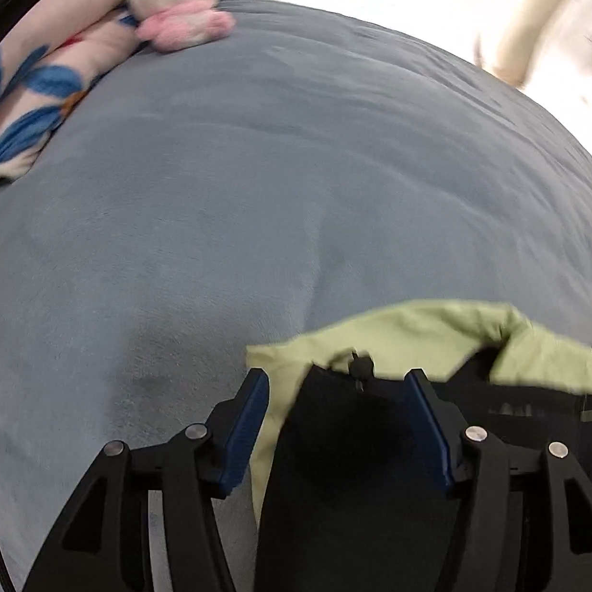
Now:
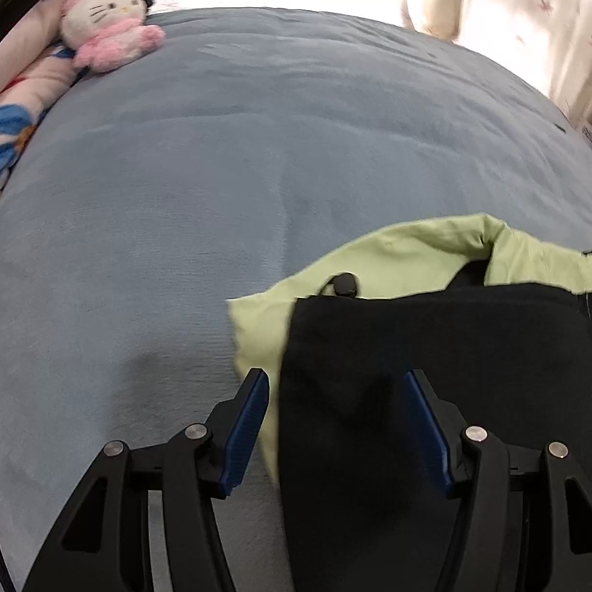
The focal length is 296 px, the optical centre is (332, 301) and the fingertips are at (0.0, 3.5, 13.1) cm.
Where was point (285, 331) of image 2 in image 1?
[295, 391]
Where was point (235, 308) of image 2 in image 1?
[251, 358]
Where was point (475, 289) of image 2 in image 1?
[481, 383]
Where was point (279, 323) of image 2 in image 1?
[291, 381]
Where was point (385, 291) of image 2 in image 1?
[397, 367]
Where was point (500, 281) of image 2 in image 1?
[505, 376]
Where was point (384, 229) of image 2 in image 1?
[411, 304]
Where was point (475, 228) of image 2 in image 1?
[497, 319]
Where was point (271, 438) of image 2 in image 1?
[261, 480]
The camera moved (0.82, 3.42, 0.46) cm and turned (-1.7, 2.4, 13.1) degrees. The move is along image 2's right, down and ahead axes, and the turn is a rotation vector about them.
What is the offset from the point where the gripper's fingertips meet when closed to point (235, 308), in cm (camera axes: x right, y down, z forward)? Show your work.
Match in image 1: (251, 358)
Lens distortion: small
With the camera's turn undone = (251, 358) rotated by (1.7, -2.4, -13.1) degrees = (252, 368)
Shift in y = 368 - 308 = 60 px
Pixels from centre = 368 - 301 = 67 px
Depth = (focal length * move down - pixels from centre * move ahead) / shift = (296 * 3.42 - 67 * 0.46) / 60 = (1012.32 - 30.82) / 60 = 981.5 / 60 = 16.4 cm
Right of the camera: about -5.6 cm
Down from the camera: about 0.4 cm
Offset = (right, down, depth) - fingertips = (-5.6, 0.4, 16.4) - (0.0, 3.5, 13.1) = (-5.6, -3.1, 3.3) cm
Would closing now pinch that exact spot? no
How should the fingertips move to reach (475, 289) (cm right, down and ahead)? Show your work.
Match in image 1: (481, 383)
Lens distortion: too large to triangulate
Depth by eye: about 16.9 cm
Right of the camera: about 8.9 cm
Down from the camera: about -0.8 cm
Offset = (right, down, depth) - fingertips = (8.9, -0.8, 16.9) - (0.0, 3.5, 13.1) = (8.9, -4.3, 3.8) cm
Would closing now pinch that exact spot? no
